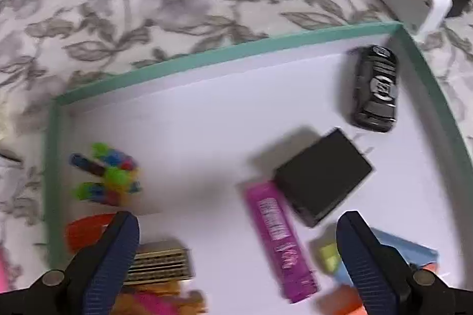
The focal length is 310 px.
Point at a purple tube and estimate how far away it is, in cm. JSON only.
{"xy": [280, 241], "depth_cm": 17.9}
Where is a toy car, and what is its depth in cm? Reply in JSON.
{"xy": [378, 88], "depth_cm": 19.5}
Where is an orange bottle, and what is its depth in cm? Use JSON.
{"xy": [87, 229], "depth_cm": 18.1}
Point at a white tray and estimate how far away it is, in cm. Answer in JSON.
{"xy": [434, 95], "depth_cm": 19.9}
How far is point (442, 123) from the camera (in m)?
0.194
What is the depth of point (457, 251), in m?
0.172
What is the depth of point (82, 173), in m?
0.219
